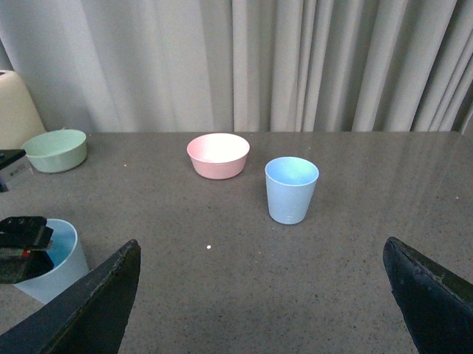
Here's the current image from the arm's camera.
Determine the axial distance between the fingertips and the cup at (291, 176). Report lengths in inches.
=> ~13.2 in
Operator check: the cup at (291, 176) left or right of TCP?
=> right
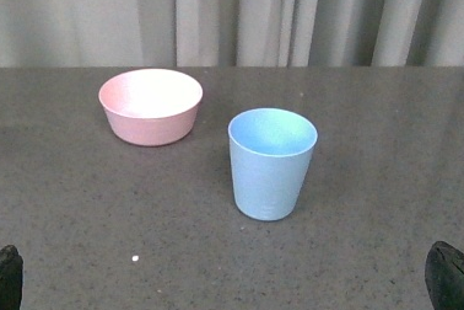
Determine the axial distance between the fingertips and the cup at (273, 140). Report lengths in inches.
=> ~13.3 in
Operator check: the cup at (273, 140) left or right of TCP?
=> right
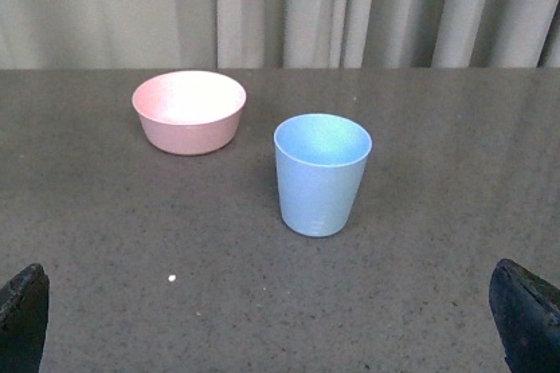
Determine the axial distance between the fingertips and the cup at (322, 149). Report lengths in inches.
=> ~13.3 in
Operator check: the cup at (322, 149) left or right of TCP?
=> right
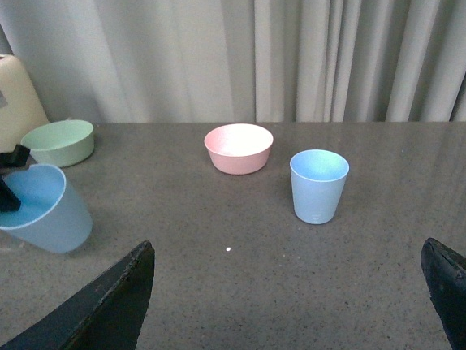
Determine the axial distance between the fingertips and the cup at (318, 170). Report lengths in inches.
=> ~13.3 in
Operator check: the cup at (318, 170) left or right of TCP?
=> right
